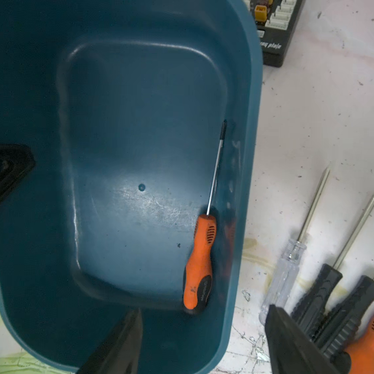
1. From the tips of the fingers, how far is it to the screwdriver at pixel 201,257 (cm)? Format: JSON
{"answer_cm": 9.4}
